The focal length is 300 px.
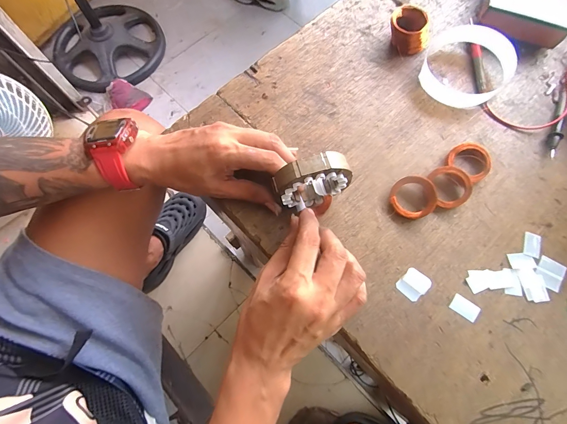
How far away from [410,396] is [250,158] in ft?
0.824

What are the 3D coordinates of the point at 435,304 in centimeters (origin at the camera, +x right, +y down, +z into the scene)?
(14.5, 8.8, 28.8)

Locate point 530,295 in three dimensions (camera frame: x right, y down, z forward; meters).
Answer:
(0.237, 0.080, 0.289)

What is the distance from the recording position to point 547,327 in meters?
0.281

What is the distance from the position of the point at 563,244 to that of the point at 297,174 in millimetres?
287

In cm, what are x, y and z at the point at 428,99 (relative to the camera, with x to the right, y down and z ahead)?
(17.5, -13.7, 36.3)

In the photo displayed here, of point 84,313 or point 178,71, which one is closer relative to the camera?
point 84,313

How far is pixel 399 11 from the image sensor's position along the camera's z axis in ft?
1.191

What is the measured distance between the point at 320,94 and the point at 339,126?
0.164ft

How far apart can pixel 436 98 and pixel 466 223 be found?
0.515 feet

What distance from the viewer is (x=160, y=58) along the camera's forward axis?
47.90 inches

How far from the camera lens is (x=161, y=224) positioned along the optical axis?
73.3 centimetres

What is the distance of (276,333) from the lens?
242 mm

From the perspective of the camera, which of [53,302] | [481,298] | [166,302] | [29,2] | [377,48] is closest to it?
[481,298]

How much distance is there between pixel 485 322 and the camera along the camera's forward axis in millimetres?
282

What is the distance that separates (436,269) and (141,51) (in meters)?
1.339

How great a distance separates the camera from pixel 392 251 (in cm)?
30.4

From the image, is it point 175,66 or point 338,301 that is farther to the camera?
point 175,66

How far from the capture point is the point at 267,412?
9.91 inches

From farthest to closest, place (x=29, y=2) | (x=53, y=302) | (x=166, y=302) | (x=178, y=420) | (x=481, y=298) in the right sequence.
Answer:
1. (x=29, y=2)
2. (x=166, y=302)
3. (x=178, y=420)
4. (x=53, y=302)
5. (x=481, y=298)

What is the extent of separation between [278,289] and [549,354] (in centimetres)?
25.8

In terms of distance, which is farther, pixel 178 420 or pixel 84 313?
pixel 178 420

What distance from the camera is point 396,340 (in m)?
0.277
